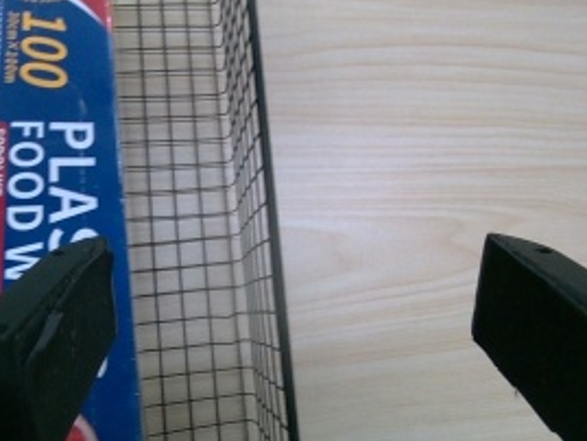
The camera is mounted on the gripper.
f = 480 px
1. How do the spot at (138, 221) and the spot at (400, 252) compare, which is closer to the camera?
The spot at (138, 221).
2. distance from camera to the spot at (334, 208)?
Approximately 0.262 m.
3. How far from the camera would you say the spot at (415, 236) is?
Approximately 0.272 m.
4. What is the depth value of the spot at (300, 7)?
Approximately 0.278 m.
